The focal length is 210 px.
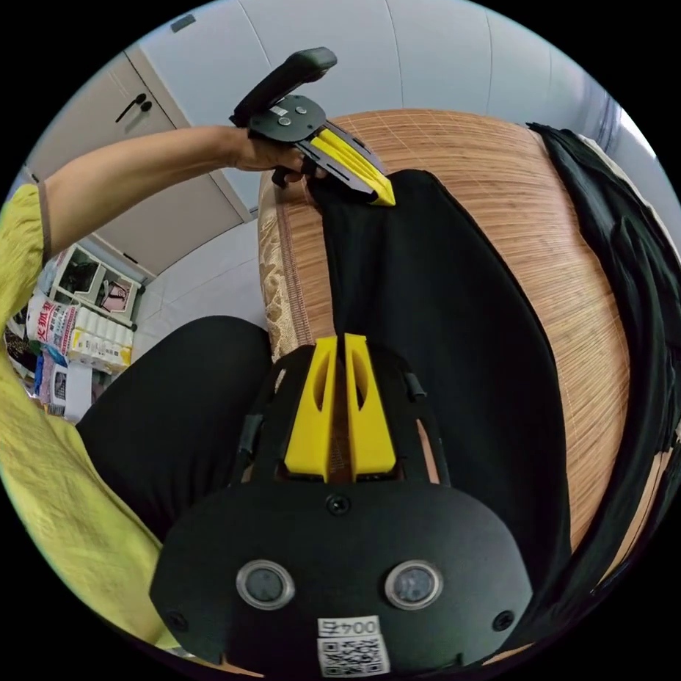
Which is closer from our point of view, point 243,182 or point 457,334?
point 457,334

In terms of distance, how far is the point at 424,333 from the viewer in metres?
0.163

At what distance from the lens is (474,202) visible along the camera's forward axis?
20.9 cm

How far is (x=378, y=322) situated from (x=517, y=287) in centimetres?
14.8

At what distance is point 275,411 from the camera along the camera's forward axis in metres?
0.074

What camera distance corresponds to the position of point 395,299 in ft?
0.565

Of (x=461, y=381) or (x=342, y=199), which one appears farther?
(x=342, y=199)

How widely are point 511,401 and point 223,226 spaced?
5.009 feet

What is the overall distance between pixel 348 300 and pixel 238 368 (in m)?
0.127

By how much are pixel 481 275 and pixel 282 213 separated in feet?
0.848

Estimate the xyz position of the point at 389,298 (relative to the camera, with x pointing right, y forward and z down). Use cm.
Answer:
(4.2, 17.3, -3.7)

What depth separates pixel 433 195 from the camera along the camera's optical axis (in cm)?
20.1

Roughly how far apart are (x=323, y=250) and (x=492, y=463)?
26.4cm

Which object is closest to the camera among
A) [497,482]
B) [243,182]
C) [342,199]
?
[497,482]

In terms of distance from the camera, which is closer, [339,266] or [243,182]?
[339,266]

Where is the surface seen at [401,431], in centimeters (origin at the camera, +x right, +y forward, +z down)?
(2.2, 6.7, 3.2)

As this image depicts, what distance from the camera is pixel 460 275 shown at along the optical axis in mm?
171

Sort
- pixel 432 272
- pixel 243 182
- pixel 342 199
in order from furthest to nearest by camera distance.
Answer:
pixel 243 182, pixel 342 199, pixel 432 272

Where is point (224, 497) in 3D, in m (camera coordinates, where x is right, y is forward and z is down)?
(-0.034, 0.042, 0.044)

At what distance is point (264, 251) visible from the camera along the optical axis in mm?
252

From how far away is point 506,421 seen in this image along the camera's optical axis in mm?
127

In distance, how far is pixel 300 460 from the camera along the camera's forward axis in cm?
5.9

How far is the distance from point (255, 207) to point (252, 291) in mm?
615
